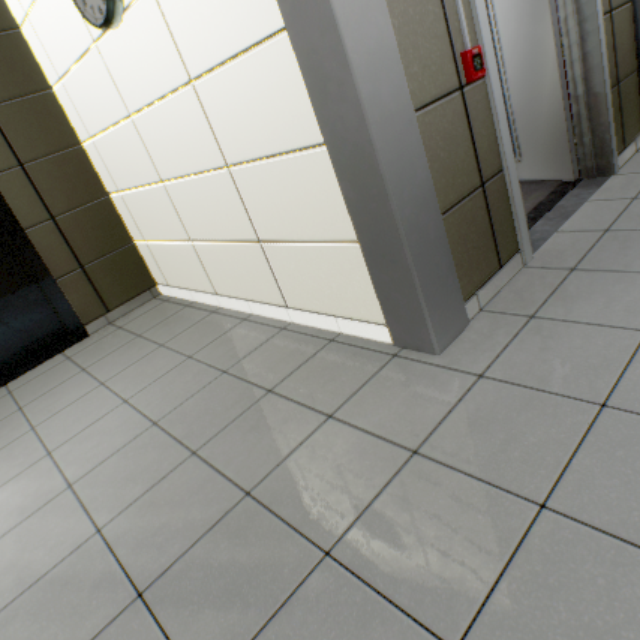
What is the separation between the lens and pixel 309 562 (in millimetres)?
1645

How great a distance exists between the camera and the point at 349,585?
5.01ft

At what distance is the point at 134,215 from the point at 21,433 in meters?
2.10

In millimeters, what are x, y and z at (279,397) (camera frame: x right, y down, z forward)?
(-213, 403, 2562)

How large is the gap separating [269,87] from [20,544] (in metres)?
2.41

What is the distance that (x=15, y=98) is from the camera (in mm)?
4003

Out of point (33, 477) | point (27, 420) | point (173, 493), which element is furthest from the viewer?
point (27, 420)

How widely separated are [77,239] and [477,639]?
14.6 feet

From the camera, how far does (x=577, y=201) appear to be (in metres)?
3.41

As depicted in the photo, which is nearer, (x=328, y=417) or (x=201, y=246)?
(x=328, y=417)

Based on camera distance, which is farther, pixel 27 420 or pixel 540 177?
pixel 540 177

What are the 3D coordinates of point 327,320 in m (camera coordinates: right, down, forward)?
(0.05, -0.01, 2.97)

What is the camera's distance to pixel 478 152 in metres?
2.45

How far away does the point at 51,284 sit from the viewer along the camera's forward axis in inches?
172

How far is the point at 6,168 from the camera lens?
4.04 meters

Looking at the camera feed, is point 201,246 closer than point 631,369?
No

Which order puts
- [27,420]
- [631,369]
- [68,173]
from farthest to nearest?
[68,173], [27,420], [631,369]

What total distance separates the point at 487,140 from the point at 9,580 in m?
3.02

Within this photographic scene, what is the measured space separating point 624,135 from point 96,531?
173 inches

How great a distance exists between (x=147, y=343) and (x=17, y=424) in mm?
1030

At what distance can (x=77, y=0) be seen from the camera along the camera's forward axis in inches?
114

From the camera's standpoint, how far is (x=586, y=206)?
3290mm

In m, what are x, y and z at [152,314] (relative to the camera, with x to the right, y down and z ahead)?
(-1.59, -0.07, 4.57)
